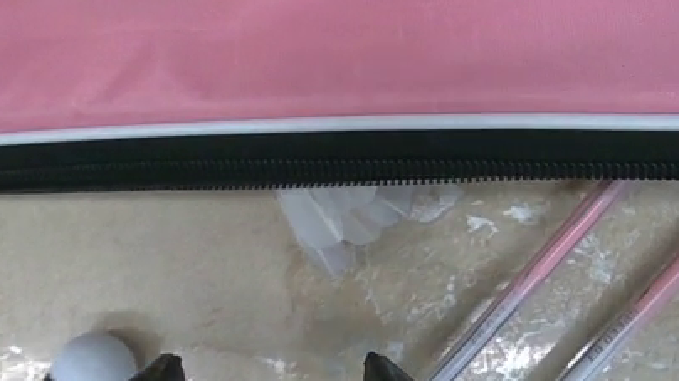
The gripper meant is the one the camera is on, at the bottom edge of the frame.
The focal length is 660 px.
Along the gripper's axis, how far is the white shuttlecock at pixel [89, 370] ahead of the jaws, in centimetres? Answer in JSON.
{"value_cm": 2.6}
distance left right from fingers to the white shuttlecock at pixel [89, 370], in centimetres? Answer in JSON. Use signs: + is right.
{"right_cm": -5.5}
